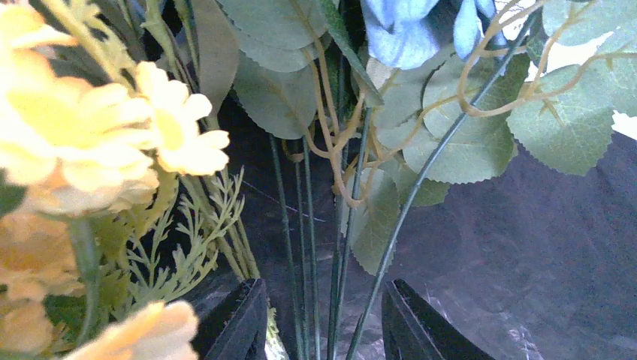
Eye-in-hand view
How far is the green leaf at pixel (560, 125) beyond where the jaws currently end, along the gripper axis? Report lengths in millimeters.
43 millimeters
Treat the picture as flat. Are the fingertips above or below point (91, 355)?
Above
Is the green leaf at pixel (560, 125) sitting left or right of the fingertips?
Right
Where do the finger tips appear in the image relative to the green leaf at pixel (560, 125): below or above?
Below
